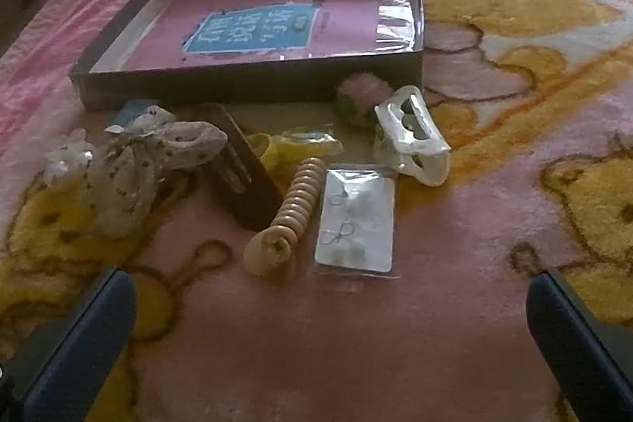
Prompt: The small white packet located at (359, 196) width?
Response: 4.0 cm

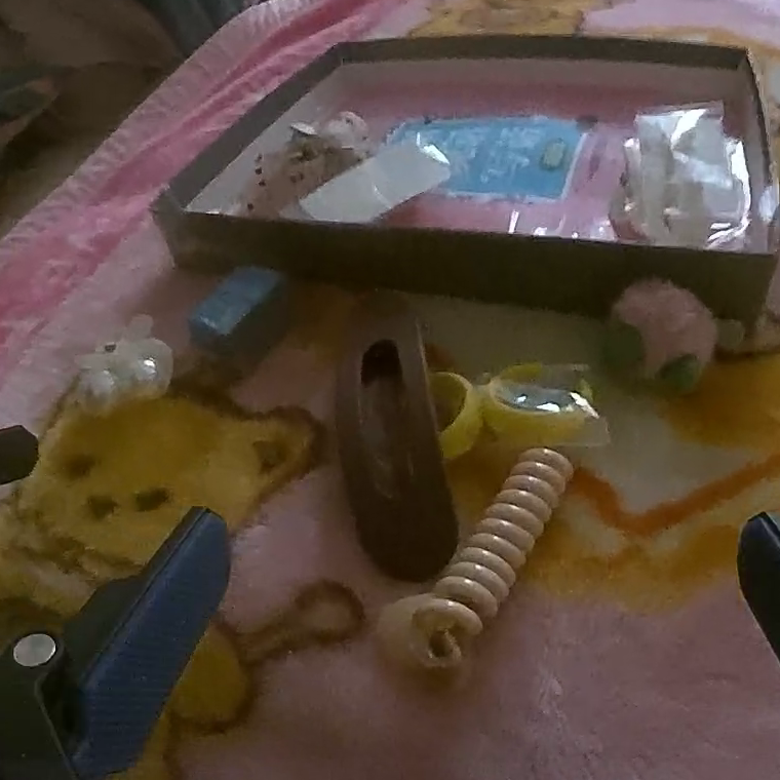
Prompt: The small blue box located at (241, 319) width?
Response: 4.6 cm

